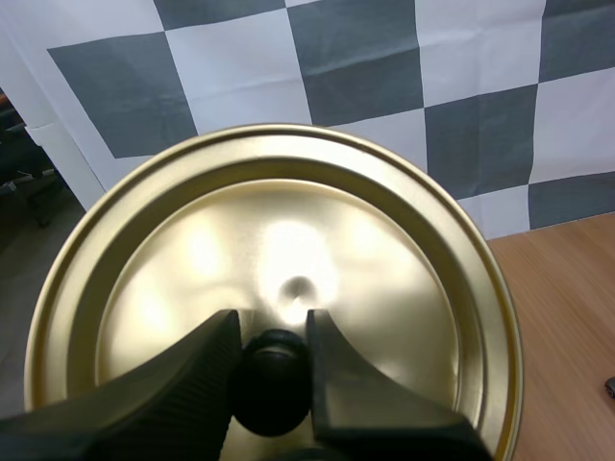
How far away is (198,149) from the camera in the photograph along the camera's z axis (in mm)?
153

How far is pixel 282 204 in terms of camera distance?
0.505 ft

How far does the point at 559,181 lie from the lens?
1.892ft

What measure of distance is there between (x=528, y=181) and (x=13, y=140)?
287.8cm

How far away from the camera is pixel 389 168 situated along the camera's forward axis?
15.1 centimetres

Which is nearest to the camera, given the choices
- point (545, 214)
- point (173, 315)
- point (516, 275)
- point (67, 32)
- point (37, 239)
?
point (173, 315)

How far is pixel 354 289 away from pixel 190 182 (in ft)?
0.26

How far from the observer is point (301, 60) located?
47.5 cm

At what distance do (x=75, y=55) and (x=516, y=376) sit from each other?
1.840 ft

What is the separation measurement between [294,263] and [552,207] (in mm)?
601

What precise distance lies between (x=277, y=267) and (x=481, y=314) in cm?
8.0

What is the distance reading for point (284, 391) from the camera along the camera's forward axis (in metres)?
0.11

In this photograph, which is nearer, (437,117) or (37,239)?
(437,117)

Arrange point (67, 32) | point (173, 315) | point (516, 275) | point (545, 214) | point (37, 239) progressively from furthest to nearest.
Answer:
point (37, 239) > point (545, 214) > point (516, 275) > point (67, 32) > point (173, 315)

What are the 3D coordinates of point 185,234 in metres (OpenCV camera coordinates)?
(-0.052, 0.002, 0.153)

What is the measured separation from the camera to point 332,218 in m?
0.15

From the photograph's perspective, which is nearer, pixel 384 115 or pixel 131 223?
pixel 131 223

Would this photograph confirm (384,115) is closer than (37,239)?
Yes

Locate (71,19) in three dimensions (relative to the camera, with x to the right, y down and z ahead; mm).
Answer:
(-286, -248, 436)

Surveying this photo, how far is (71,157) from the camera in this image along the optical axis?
538 millimetres

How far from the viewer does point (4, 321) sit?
1788 mm

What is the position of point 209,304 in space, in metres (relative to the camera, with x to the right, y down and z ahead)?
(-0.041, 0.030, 0.147)

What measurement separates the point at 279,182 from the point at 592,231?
62.3 cm
